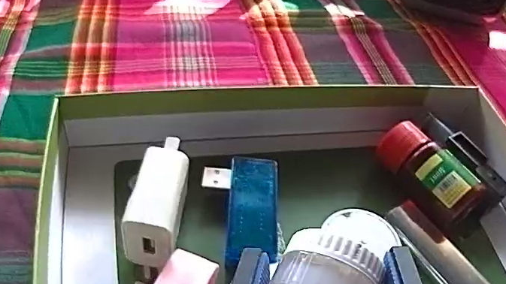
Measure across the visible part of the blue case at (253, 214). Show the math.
Actual size ~ 2.1 cm
Edges: (227, 214), (276, 214)
Size in pixels = 276 - 227 = 49 px
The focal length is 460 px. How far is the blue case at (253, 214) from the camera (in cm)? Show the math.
Distance = focal length * actual size / size in pixels = 460 * 2.1 / 49 = 19.7 cm
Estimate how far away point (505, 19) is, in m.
0.475
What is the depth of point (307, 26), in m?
0.354
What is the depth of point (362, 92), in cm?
25.1
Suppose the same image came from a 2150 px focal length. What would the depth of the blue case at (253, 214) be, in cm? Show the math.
Distance = focal length * actual size / size in pixels = 2150 * 2.1 / 49 = 92.1 cm
